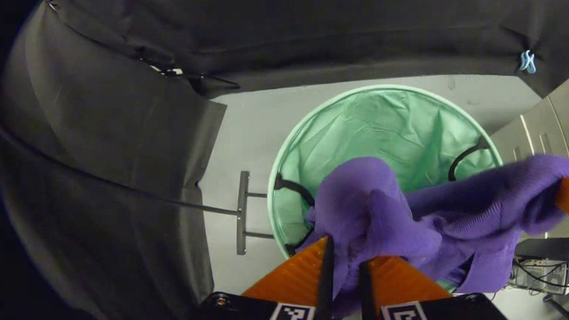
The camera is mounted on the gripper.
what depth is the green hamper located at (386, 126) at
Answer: Around 46 cm.
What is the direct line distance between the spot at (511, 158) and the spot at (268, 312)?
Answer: Around 72 cm.
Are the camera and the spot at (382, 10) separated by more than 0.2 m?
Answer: Yes.
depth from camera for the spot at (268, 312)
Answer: Around 7 cm.
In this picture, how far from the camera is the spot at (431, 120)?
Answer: Around 37 cm.
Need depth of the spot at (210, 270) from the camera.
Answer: Around 76 cm.
